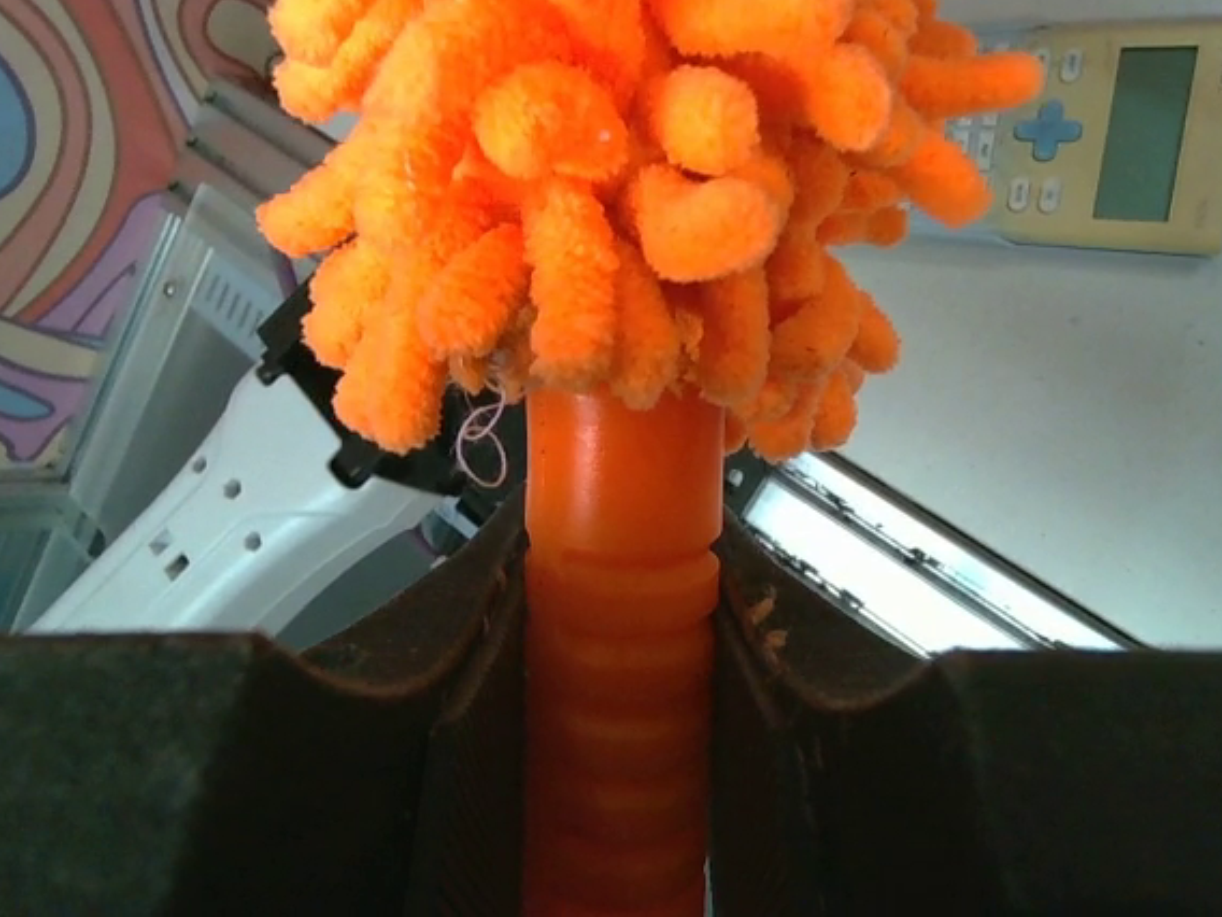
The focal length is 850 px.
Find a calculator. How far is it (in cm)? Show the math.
Location: (1119, 162)
Opposite edges: (1079, 245), (1092, 24)
Size in pixels = √((1092 − 1079)² + (245 − 24)²) = 221 px
Actual size ≈ 7.8 cm
Depth = focal length × actual size / size in pixels = 850 × 7.8 / 221 = 30.0 cm
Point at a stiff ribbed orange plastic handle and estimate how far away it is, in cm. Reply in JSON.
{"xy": [622, 513], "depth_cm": 10.2}
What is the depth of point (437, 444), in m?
0.27
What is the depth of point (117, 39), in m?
0.46
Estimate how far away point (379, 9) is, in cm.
9.0
